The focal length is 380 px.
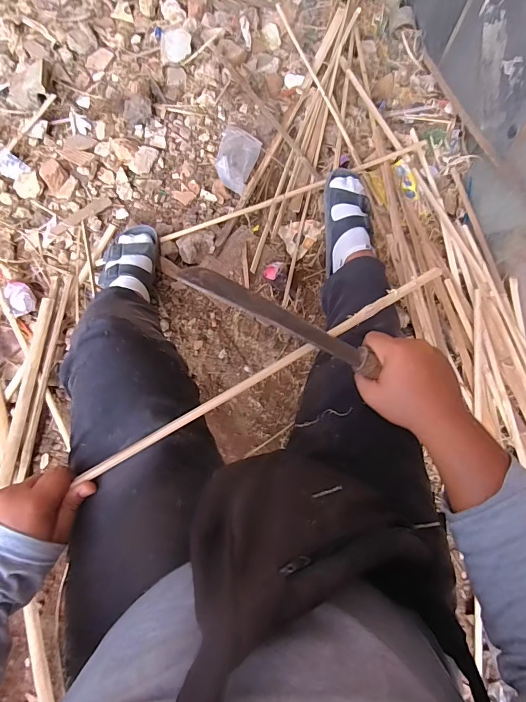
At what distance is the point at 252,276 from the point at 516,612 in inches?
28.61

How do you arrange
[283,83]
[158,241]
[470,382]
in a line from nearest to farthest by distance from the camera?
[470,382] → [158,241] → [283,83]

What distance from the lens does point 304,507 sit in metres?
0.346

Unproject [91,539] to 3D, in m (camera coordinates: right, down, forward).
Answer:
(-0.173, 0.190, 0.380)

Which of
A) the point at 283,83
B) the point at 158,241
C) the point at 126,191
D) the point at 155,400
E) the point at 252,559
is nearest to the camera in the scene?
the point at 252,559

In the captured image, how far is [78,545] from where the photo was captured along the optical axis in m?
0.385

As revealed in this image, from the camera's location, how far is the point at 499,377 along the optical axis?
743 millimetres

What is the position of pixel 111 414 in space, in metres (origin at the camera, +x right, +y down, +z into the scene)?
(-0.158, 0.066, 0.392)

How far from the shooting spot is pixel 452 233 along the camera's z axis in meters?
0.843

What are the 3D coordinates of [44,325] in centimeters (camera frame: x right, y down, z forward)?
(-45.3, -5.4, 78.0)

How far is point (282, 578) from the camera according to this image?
0.273 m

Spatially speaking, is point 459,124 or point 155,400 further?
point 459,124

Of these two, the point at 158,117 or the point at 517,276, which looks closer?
the point at 517,276

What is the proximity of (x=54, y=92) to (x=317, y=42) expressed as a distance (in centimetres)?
77.3

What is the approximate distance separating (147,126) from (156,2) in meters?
0.510

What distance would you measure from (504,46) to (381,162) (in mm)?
297

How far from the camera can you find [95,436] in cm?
39.1

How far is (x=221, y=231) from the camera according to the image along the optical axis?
0.898m

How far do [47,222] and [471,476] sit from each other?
100.1cm

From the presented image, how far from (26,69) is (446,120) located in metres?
1.185

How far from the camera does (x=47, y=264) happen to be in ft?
2.896

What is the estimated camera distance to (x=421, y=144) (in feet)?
2.998

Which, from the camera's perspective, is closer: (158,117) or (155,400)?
(155,400)
